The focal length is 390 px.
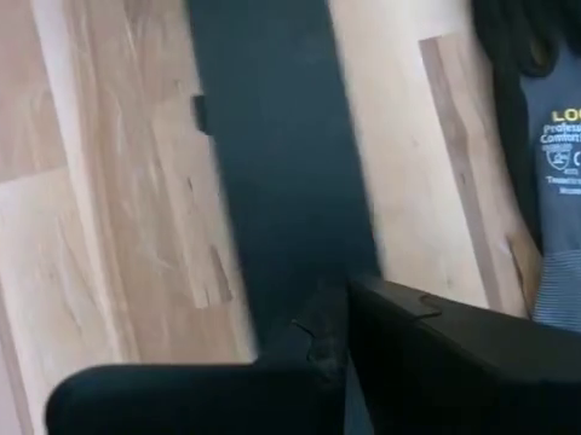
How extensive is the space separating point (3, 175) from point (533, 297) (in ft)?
0.851

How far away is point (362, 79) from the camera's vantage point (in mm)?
187

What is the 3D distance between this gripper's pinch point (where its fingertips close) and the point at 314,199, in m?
0.080

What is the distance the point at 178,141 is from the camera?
0.190 meters

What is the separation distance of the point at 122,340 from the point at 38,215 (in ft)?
0.237

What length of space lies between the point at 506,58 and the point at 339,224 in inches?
4.25

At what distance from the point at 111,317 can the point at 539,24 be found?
0.789 feet

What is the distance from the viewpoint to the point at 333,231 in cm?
18.2

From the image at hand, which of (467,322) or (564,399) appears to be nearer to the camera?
(564,399)

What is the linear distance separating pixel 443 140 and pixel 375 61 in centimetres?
5.0

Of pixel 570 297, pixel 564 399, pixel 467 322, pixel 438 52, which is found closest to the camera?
pixel 564 399

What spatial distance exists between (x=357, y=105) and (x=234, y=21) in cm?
7.3

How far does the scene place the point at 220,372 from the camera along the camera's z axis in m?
0.036

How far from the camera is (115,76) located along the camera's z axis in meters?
0.193

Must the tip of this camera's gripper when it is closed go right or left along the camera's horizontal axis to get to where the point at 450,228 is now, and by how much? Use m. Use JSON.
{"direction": "right", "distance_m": 0.060}

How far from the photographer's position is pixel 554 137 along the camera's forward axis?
0.169 meters

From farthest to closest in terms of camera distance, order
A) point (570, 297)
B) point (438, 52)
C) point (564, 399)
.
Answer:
point (438, 52), point (570, 297), point (564, 399)

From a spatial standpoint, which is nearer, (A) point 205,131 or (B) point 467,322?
(B) point 467,322

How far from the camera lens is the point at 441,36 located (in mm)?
186

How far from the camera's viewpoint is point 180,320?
186mm

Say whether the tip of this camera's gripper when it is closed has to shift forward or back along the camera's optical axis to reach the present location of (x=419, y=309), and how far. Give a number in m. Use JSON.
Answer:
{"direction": "back", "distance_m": 0.039}

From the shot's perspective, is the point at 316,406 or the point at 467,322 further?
the point at 467,322

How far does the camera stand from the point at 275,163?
18.6 cm

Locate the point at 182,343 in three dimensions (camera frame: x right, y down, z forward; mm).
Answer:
(-51, 59, 185)

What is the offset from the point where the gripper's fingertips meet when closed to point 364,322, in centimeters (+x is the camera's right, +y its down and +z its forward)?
(0.1, 0.4, -2.3)

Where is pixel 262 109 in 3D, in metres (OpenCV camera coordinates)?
(-0.013, -0.051, 0.188)

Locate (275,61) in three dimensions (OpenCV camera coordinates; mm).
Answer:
(-7, -75, 189)
